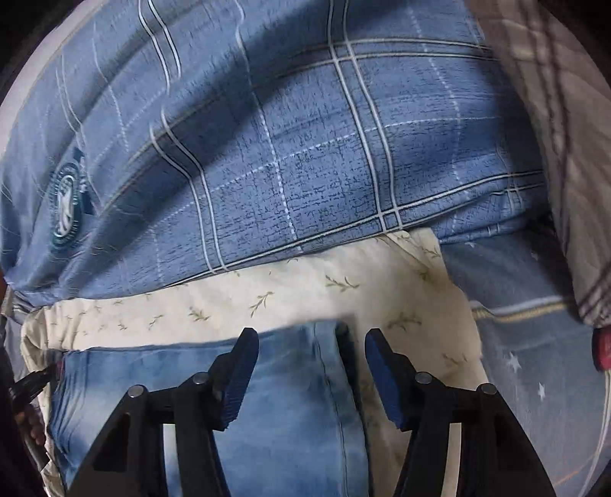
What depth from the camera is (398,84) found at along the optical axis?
134mm

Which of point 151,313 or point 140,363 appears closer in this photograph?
point 140,363

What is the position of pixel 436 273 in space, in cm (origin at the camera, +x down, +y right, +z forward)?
(0.3, 9.6, 15.9)

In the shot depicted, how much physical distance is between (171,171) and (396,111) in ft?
0.64

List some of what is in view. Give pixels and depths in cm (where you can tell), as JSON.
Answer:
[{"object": "grey-brown checked cloth", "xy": [553, 114]}, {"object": "quilt", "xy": [343, 290], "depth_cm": 17.2}]

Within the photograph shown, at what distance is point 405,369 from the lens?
7.9 cm

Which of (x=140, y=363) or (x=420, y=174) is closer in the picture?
(x=420, y=174)

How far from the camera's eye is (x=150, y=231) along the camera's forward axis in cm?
21.1

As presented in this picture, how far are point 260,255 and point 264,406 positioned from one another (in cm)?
12.2

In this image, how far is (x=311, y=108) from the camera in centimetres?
15.2

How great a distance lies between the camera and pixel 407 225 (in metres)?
0.18

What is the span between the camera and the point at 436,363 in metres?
0.13

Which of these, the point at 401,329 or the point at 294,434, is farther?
the point at 401,329

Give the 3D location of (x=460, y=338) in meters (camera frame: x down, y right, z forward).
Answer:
(0.048, 0.104, 0.133)

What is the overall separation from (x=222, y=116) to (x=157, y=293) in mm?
204

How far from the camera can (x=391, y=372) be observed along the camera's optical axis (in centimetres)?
7.8

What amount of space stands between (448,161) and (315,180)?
0.12 meters

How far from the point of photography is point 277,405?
139 mm
